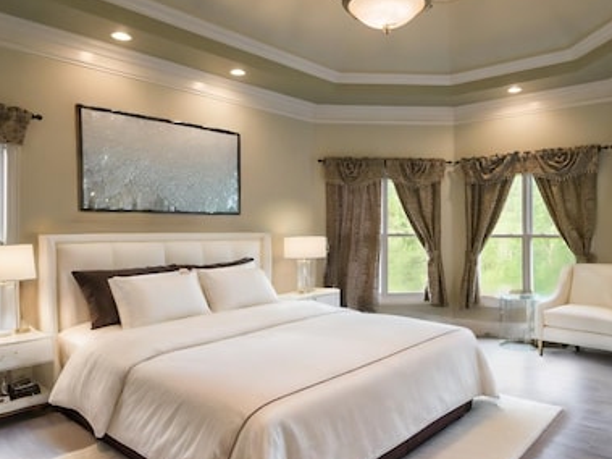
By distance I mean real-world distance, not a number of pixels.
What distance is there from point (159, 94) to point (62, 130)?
923mm

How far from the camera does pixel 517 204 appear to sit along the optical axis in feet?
18.0

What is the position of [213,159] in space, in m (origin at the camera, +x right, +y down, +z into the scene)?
(-0.91, -0.70, 4.72)

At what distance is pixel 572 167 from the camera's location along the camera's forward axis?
485 cm

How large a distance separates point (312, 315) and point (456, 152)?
129 inches

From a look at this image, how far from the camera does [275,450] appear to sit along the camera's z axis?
1872 mm

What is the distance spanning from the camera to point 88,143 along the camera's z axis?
12.8 ft

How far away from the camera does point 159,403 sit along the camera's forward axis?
7.61ft

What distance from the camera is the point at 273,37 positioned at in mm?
4334

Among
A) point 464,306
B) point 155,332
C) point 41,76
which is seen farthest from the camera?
point 464,306

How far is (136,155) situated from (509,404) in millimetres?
3660

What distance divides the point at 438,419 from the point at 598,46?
11.6 feet

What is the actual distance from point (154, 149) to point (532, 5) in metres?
3.62

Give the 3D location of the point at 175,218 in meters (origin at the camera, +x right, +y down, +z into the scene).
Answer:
(-1.23, -0.10, 4.48)

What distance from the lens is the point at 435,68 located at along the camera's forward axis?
5.08 m

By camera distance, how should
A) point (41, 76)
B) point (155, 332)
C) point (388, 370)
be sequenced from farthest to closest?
point (41, 76), point (155, 332), point (388, 370)

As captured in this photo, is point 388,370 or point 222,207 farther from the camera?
point 222,207

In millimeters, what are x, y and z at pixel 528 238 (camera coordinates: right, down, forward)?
(2662, 105, 5402)

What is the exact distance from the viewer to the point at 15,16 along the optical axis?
347 cm

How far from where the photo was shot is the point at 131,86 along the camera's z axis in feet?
13.7

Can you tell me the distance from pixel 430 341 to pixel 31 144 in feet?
10.7

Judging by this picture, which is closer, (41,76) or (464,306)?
(41,76)

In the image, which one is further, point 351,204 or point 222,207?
point 351,204
